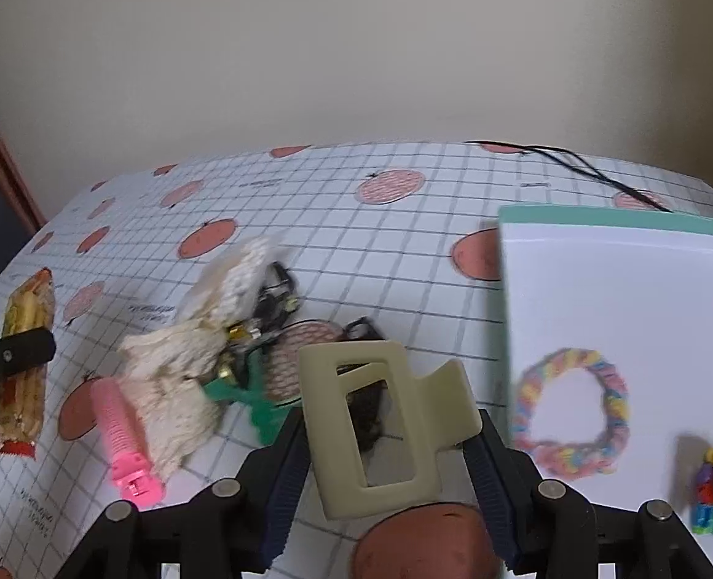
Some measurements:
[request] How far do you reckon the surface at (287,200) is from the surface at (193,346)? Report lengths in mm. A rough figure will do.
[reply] 242
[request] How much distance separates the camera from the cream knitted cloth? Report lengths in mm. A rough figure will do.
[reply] 201
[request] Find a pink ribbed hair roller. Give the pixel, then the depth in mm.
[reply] (123,444), 184 mm
